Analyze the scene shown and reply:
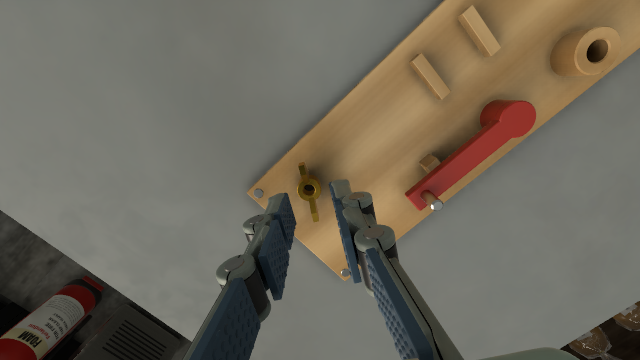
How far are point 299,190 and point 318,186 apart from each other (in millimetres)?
14

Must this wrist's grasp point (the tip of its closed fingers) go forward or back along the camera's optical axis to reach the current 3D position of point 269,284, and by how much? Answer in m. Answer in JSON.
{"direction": "back", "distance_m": 0.048}

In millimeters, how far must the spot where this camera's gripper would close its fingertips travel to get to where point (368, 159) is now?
71

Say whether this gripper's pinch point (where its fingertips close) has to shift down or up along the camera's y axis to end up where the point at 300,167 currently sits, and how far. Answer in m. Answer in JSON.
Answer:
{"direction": "up", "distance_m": 0.031}

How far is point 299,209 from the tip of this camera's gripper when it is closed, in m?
0.055

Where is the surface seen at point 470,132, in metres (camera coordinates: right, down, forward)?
(0.112, -0.035, 0.207)

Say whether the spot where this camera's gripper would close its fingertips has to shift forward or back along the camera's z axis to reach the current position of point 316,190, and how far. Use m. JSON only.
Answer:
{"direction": "forward", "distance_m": 0.038}

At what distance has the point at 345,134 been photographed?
20.5 cm

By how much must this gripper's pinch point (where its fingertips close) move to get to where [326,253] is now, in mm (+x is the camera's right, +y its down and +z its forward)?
(10, 40, 67)

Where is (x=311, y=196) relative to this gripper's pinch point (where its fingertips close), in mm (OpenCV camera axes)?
(-2, -10, 39)

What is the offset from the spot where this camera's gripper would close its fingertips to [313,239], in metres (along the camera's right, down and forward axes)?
(-0.001, 0.027, 0.063)

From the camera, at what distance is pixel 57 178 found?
0.720 ft

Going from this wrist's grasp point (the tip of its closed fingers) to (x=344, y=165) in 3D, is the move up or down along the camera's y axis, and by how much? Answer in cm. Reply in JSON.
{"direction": "up", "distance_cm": 3.3}

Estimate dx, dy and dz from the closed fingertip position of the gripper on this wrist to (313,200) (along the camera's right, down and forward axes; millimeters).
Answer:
(0, -7, 38)

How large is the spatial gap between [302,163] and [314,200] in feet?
0.100

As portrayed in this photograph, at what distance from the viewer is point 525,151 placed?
22.0 cm

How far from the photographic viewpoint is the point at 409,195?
0.642 ft

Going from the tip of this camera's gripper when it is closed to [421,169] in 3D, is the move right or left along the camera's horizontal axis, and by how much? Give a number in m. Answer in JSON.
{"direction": "right", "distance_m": 0.083}

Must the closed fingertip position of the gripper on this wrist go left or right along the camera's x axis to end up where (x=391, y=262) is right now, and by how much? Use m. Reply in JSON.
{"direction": "right", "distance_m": 0.031}

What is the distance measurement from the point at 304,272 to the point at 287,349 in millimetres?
92
